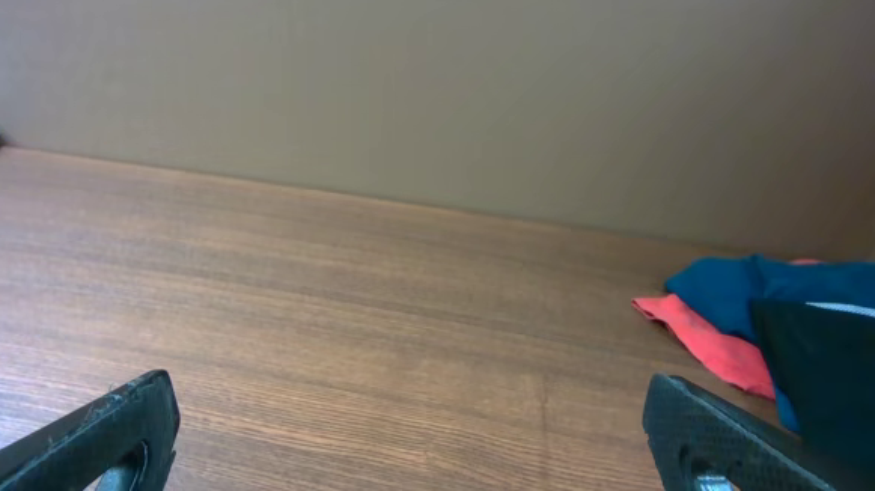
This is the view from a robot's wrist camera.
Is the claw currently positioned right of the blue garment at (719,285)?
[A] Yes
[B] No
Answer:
[B] No
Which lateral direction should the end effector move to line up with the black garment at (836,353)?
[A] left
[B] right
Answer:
[B] right
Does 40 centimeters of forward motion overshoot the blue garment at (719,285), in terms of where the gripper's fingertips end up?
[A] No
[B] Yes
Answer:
[B] Yes
